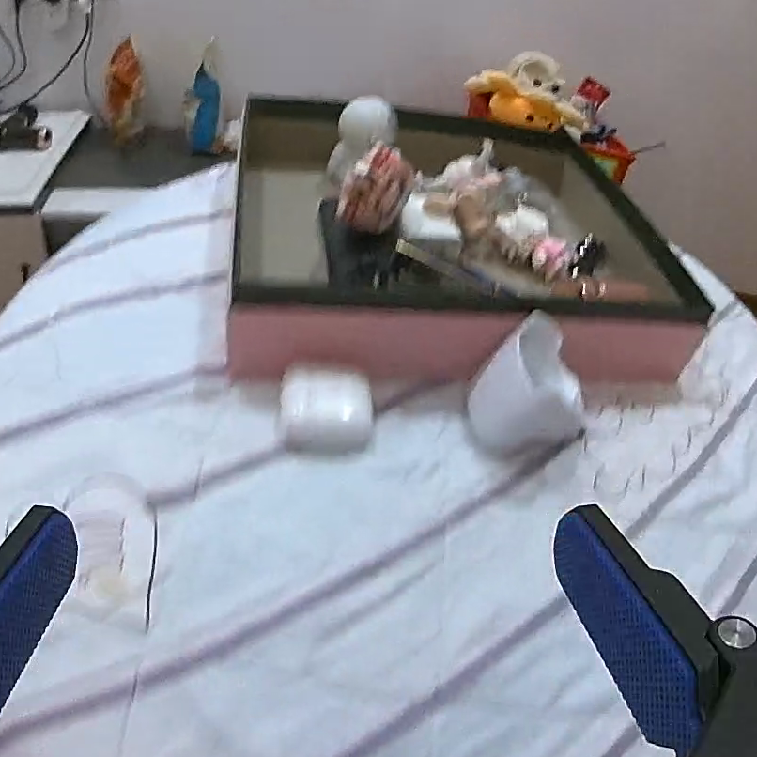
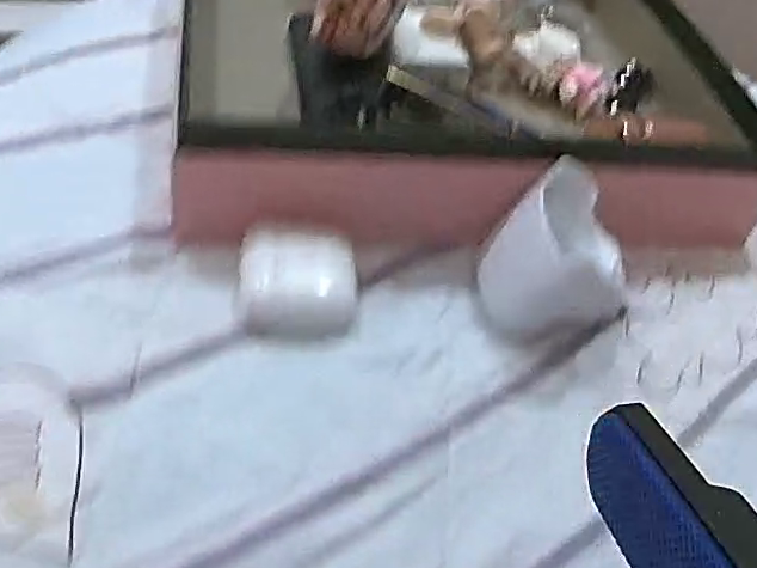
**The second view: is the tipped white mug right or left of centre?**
right

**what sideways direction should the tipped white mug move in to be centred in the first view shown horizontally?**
left

